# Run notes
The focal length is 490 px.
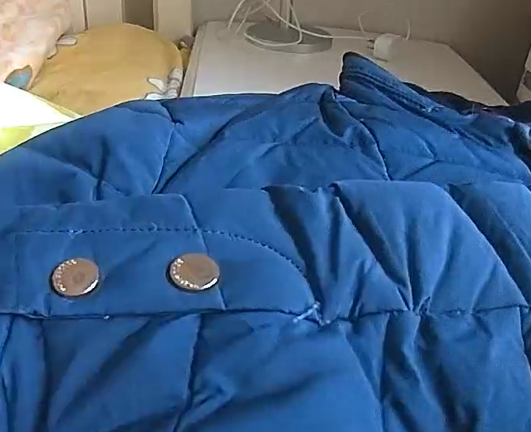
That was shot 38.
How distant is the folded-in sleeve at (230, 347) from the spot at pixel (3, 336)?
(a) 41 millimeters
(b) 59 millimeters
b
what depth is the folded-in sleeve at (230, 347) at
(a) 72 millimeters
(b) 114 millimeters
b
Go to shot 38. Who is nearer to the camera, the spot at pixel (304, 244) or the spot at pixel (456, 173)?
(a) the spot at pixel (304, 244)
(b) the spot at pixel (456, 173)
a
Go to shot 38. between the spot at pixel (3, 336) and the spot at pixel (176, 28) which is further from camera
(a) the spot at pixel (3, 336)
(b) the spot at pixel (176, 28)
b
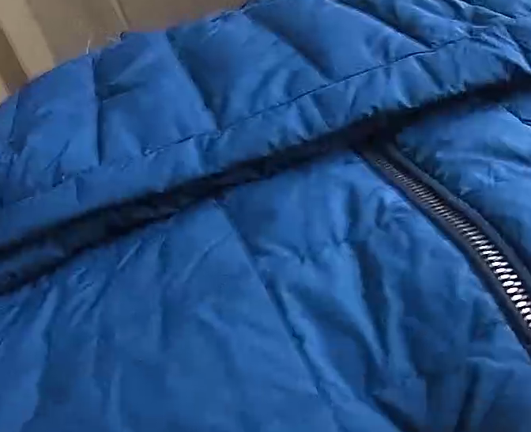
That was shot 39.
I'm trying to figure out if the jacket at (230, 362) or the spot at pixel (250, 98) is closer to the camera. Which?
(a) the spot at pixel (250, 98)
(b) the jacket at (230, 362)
b
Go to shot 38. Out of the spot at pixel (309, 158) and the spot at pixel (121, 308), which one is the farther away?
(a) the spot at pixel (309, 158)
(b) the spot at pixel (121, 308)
a
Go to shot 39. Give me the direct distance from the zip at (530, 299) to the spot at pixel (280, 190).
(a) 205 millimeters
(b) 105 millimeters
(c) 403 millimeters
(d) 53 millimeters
b
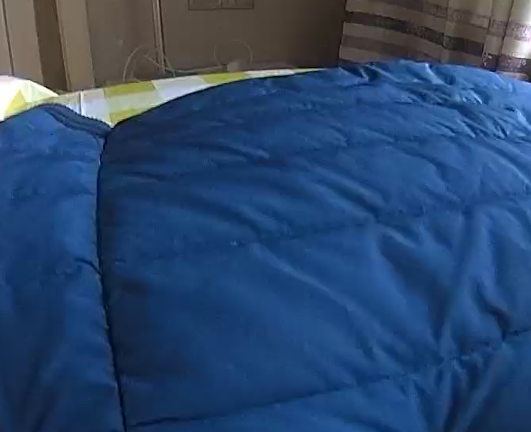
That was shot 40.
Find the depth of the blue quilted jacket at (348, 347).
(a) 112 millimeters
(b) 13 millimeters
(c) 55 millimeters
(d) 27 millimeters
a
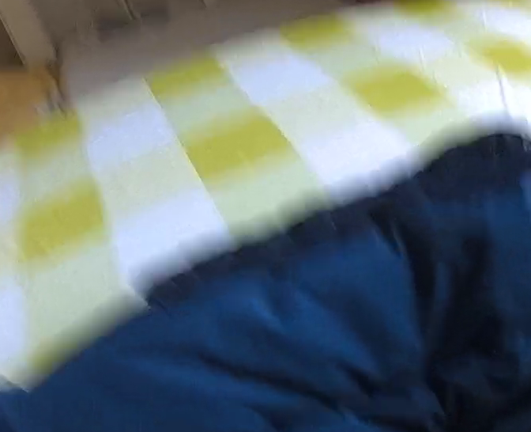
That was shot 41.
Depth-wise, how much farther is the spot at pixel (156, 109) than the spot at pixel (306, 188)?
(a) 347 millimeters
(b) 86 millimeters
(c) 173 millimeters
b
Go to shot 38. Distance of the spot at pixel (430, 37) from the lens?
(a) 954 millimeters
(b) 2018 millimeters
a
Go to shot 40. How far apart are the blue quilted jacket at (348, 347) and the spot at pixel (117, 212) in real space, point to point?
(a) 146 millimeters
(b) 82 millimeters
b
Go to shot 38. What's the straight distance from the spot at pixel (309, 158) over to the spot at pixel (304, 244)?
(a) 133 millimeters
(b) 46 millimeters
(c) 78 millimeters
c
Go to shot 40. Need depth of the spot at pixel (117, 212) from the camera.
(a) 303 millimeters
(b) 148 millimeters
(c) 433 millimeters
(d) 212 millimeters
b
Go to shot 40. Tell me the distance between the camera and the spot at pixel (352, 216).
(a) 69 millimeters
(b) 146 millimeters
b
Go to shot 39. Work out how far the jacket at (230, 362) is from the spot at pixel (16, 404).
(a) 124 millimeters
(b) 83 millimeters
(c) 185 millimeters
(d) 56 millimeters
b
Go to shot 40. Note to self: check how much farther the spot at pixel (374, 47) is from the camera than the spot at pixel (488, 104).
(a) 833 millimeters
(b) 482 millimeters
a
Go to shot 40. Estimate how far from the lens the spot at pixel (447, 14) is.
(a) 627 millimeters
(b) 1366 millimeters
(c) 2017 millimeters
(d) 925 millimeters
d
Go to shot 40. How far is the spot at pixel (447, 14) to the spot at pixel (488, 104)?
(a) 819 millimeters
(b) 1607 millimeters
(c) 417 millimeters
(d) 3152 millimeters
a
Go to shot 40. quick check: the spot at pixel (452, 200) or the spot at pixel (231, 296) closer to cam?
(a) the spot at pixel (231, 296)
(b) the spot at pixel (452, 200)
a
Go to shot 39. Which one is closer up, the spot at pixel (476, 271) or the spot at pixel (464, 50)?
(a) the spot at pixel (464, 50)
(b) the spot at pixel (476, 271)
b
